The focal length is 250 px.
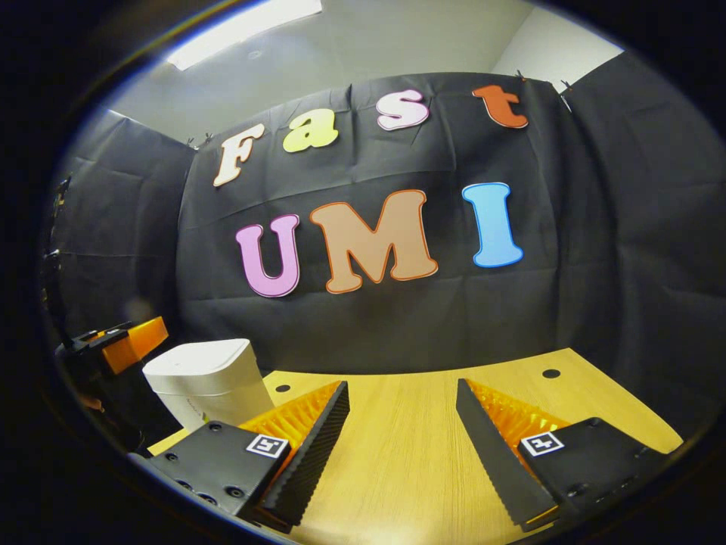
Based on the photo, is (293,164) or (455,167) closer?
(455,167)

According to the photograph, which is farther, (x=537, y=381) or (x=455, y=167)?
(x=455, y=167)

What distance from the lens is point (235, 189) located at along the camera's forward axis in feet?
3.060

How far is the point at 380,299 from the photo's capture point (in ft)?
2.505

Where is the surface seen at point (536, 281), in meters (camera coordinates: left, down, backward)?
(-0.536, 0.017, -0.639)

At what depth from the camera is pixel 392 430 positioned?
45.0cm

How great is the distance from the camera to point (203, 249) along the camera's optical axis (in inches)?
37.45

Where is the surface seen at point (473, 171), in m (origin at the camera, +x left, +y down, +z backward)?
(-0.341, -0.383, -0.689)

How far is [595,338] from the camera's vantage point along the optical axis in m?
0.566

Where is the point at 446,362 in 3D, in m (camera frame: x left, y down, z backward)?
(-0.266, 0.326, -0.722)

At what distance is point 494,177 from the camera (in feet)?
2.207

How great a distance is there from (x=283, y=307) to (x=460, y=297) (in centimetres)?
59.4

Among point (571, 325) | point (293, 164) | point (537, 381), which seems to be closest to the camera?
point (537, 381)

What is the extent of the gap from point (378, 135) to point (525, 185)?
1.793ft

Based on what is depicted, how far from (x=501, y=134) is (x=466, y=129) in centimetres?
12.8

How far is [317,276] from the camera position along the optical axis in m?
0.810

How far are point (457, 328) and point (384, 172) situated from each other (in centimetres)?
61.1

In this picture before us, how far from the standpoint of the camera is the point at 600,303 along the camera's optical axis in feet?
1.849

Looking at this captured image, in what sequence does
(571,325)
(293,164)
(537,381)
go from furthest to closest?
(293,164) → (571,325) → (537,381)

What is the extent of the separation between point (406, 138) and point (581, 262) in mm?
772

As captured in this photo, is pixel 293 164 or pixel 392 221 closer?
pixel 392 221

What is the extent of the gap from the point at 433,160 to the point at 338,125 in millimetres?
436

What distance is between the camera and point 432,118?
712mm
